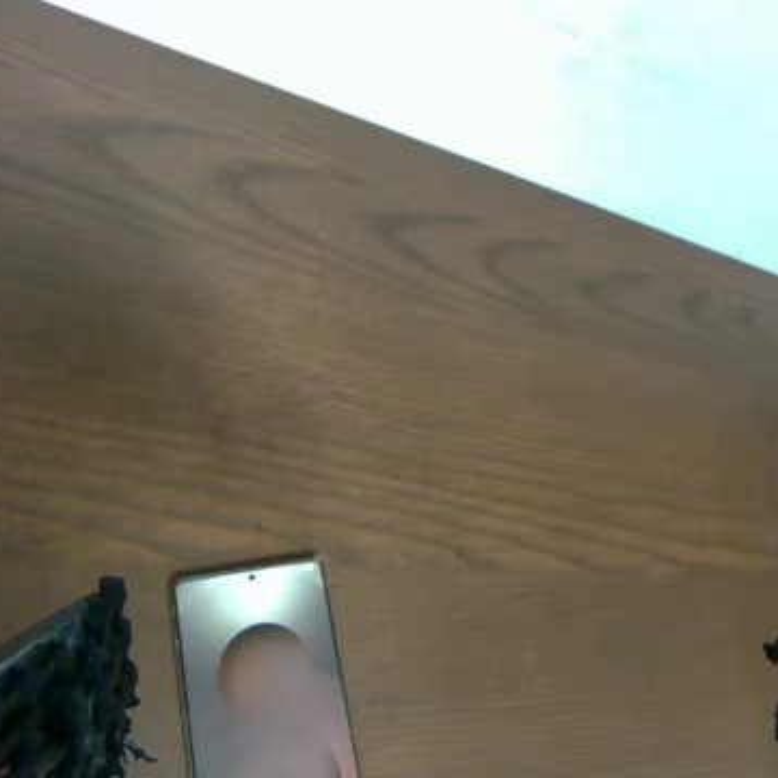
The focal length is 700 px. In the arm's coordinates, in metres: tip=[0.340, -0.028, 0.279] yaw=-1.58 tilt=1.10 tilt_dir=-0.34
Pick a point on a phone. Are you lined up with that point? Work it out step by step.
Phone: pixel (269, 731)
Where the gripper would land, going straight down: (119, 755)
Error right in the image ≈ 0.063 m
Error up in the image ≈ 0.014 m
Image right, in the arm's axes = (cos(yaw), sin(yaw)) = (cos(-1.58), sin(-1.58)) = (-0.009, -1.000)
Image up, in the arm's axes = (-sin(yaw), cos(yaw)) = (1.000, -0.009)
Move = error right × image right + error up × image up = 0.063 × (-0.009, -1.000) + 0.014 × (1.000, -0.009) = (0.013, -0.063) m
Target = tip + move = (0.340, -0.028) + (0.013, -0.063) = (0.353, -0.091) m
Length of the move = √(0.013² + (-0.063)²) = 0.064 m
Lined up (within 0.02 m)? 0.064 ≥ 0.02, so no
